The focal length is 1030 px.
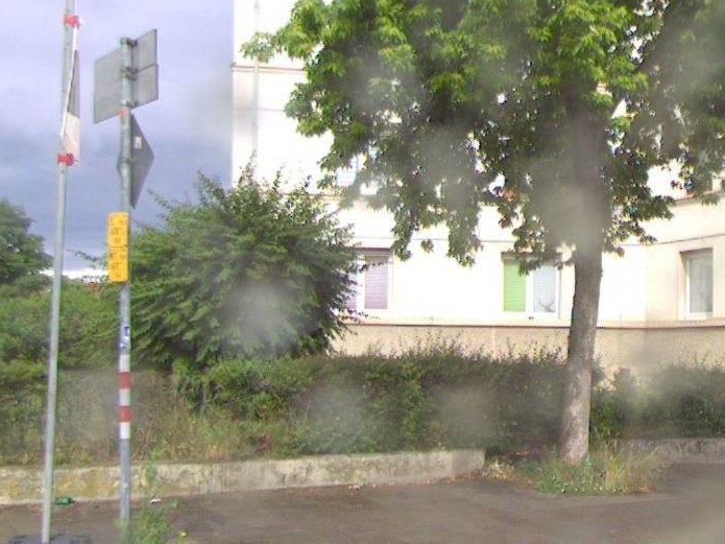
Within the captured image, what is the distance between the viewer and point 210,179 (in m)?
14.7

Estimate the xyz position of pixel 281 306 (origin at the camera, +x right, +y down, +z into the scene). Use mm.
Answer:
(-1096, 463, 14558)

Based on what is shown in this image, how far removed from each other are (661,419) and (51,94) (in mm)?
9158

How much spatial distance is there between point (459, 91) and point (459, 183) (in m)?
1.80

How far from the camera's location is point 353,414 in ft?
36.2

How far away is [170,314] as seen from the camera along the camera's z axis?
46.9 feet

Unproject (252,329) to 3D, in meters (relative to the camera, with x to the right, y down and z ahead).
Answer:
(-1.50, 0.78, 14.72)

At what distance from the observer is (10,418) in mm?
9685

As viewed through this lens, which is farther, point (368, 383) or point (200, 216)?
point (200, 216)

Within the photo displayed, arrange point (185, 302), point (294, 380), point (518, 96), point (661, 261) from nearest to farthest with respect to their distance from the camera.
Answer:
point (518, 96)
point (294, 380)
point (185, 302)
point (661, 261)

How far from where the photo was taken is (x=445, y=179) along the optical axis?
1099 centimetres

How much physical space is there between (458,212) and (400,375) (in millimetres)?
1876

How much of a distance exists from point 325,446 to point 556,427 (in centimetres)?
256

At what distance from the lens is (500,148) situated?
36.8 feet

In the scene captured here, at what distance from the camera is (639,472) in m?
11.0

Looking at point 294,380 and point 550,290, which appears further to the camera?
point 550,290

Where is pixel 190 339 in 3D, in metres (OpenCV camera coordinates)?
(-2.33, 0.92, 14.54)

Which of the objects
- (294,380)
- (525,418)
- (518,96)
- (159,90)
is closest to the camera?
(159,90)

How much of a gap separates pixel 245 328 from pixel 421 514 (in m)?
6.00

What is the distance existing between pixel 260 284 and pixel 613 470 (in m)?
5.88

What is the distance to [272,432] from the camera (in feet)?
35.7

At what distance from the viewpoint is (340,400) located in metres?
11.1

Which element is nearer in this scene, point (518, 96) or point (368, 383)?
point (518, 96)
